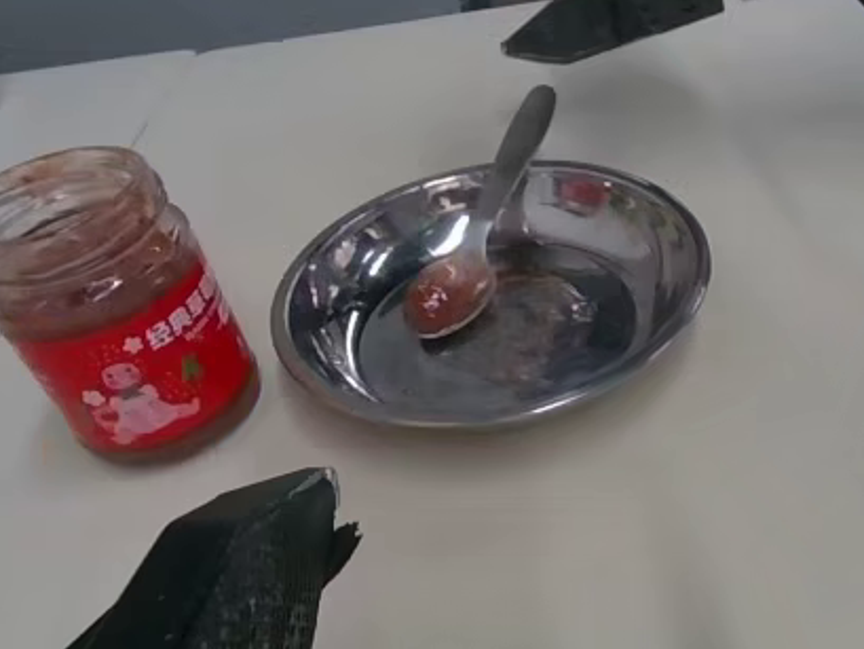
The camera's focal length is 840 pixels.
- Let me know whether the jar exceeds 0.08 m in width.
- no
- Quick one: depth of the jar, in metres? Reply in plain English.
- Approximately 0.220 m.
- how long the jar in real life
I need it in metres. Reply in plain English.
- It's 0.090 m long.
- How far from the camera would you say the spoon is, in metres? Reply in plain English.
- 0.313 m, roughly.
